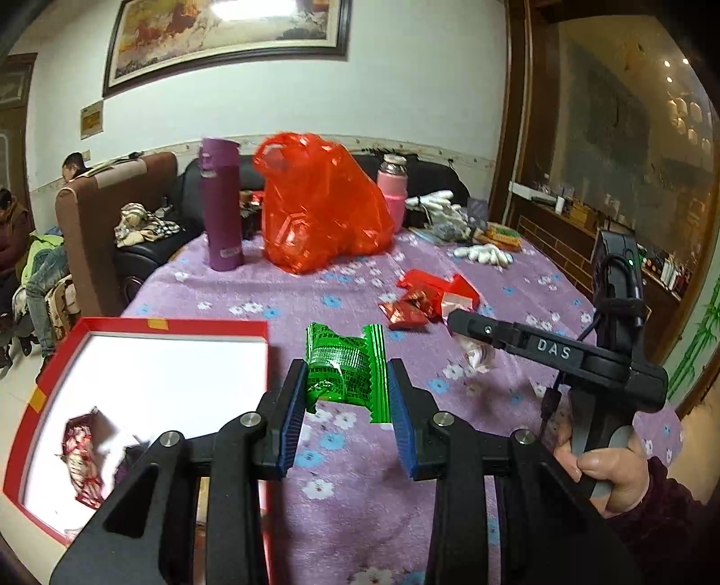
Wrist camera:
If you measured straight from the surface at x=422, y=261 to the surface at x=294, y=416 with a ruler, what would you get (metres)? Approx. 0.487 metres
Tell me the distance between the surface at x=304, y=427 and the surface at x=254, y=296. Report lengths in metres. Approx. 0.219 metres
Estimate the distance between the camera and the surface at x=533, y=307. Report lengths in metres. Approx. 0.421 metres
Give me the depth of the surface at x=304, y=427. Report lengths in metres. Approx. 0.219 metres
I want to know how far the surface at x=281, y=227 is from the camera. Report lengths in metres. Approx. 0.463 metres
